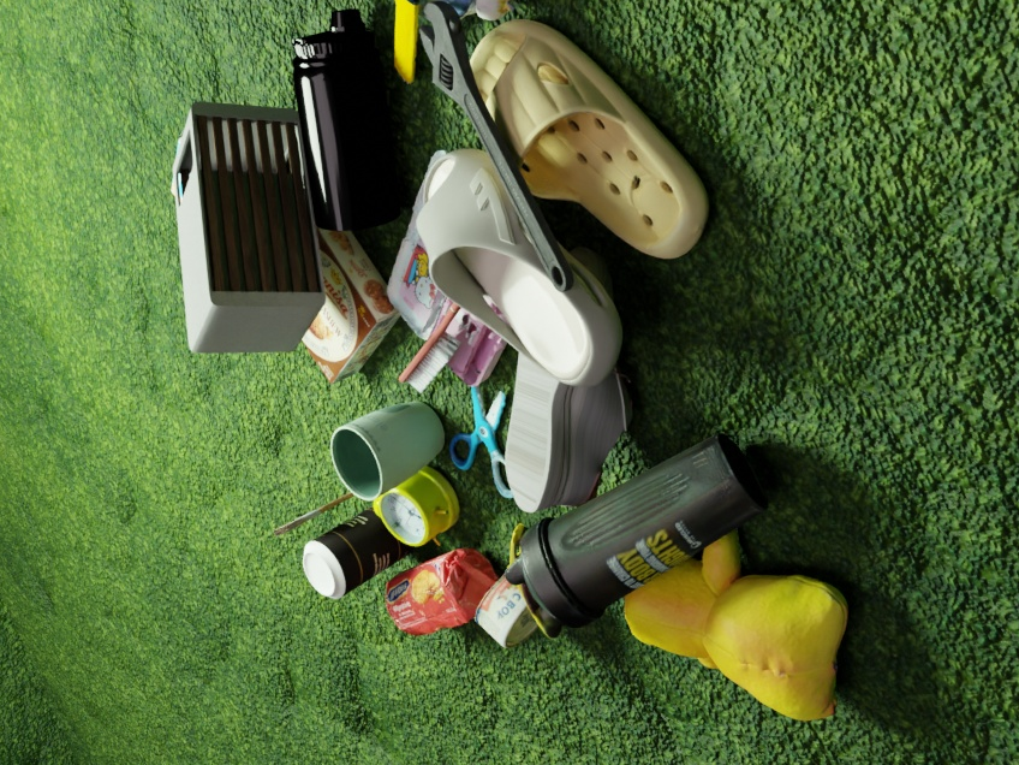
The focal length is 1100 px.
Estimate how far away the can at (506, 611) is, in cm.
112.8
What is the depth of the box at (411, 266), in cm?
106.0
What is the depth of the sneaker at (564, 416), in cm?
97.0
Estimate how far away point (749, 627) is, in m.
0.89
